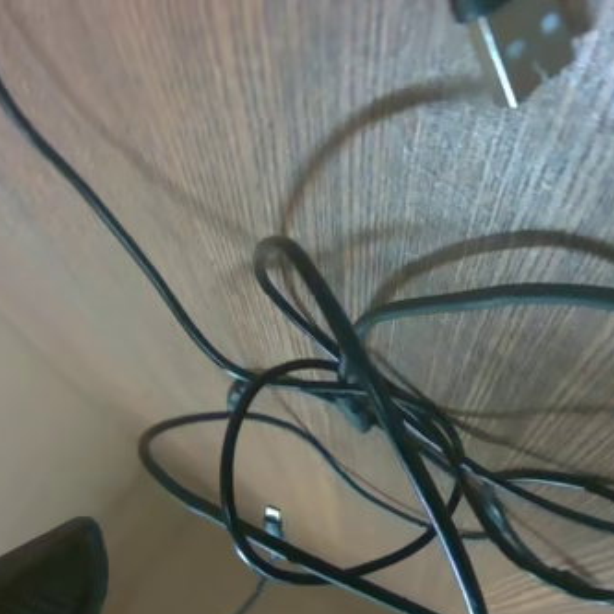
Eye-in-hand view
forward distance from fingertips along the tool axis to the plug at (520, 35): 0.7 inches
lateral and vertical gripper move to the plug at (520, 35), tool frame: right by 0.7 inches, then up by 2.9 inches
